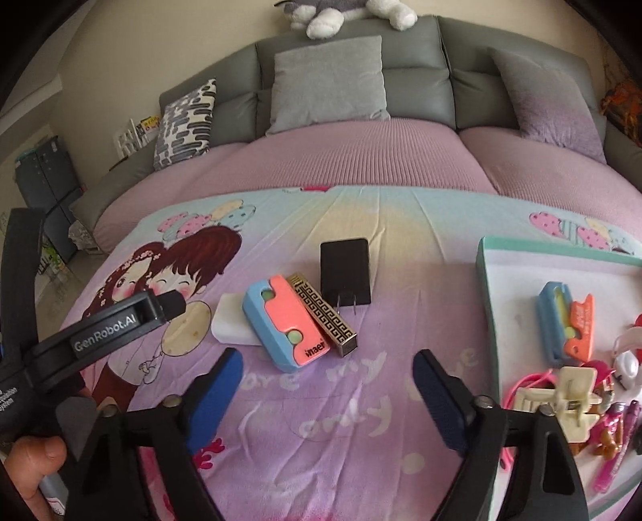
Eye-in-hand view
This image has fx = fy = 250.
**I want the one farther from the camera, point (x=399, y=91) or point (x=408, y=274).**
point (x=399, y=91)

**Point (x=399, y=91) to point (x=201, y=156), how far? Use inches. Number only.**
31.0

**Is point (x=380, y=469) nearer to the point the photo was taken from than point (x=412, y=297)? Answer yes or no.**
yes

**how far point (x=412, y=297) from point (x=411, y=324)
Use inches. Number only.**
1.0

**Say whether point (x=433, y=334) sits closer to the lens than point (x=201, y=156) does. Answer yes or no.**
yes

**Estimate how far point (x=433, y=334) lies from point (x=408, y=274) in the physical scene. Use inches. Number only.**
2.4

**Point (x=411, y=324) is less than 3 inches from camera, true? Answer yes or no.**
no

